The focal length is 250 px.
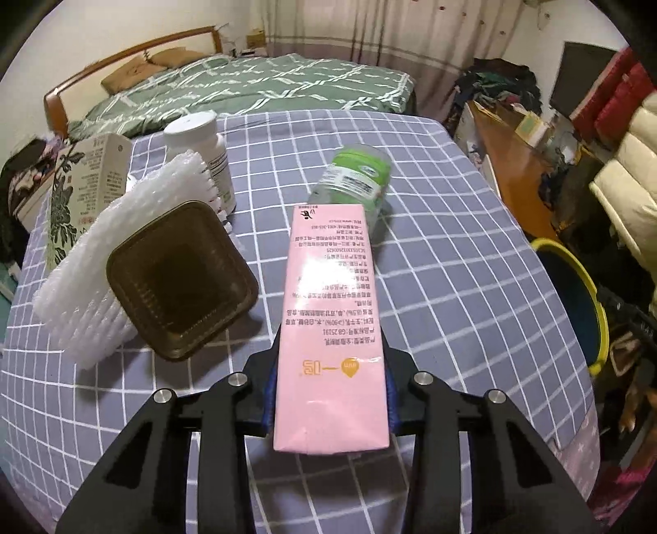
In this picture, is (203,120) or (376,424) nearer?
(376,424)

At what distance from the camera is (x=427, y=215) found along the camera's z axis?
0.705 ft

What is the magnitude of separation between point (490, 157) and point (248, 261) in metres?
1.03

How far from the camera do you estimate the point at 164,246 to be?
0.11 meters

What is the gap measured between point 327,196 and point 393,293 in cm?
7.7

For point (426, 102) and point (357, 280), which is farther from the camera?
point (426, 102)

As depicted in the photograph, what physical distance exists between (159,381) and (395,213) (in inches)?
8.61

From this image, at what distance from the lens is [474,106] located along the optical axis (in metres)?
1.28

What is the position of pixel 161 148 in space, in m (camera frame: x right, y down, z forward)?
(-0.207, -0.154, 0.242)

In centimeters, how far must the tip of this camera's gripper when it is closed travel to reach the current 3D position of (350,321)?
4.1

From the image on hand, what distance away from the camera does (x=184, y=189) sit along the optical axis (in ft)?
0.39

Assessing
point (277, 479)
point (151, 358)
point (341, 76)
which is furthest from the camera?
point (341, 76)

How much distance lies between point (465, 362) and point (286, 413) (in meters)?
0.12

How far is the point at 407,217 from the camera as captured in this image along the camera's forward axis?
0.21 metres

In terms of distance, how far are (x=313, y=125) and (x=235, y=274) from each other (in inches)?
9.01

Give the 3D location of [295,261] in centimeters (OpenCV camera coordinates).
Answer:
(-1.3, -0.4, 10.8)

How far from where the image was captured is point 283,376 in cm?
8.1

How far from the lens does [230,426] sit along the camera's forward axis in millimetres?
56

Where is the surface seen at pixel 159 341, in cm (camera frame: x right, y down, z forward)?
(-8.9, 3.8, 11.0)

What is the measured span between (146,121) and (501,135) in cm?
174.3

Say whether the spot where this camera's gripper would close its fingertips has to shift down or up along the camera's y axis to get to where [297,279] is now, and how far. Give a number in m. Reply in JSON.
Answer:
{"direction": "up", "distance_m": 0.031}

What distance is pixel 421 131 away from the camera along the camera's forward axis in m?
0.29

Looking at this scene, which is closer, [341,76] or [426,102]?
[341,76]

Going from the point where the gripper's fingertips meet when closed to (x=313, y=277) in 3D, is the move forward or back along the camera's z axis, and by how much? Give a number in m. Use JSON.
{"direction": "back", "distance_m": 0.026}

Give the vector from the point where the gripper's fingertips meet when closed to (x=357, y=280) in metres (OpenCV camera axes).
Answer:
(0.013, -0.031, -0.025)

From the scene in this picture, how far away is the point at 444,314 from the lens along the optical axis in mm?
159

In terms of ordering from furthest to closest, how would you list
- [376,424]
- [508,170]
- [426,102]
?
1. [426,102]
2. [508,170]
3. [376,424]
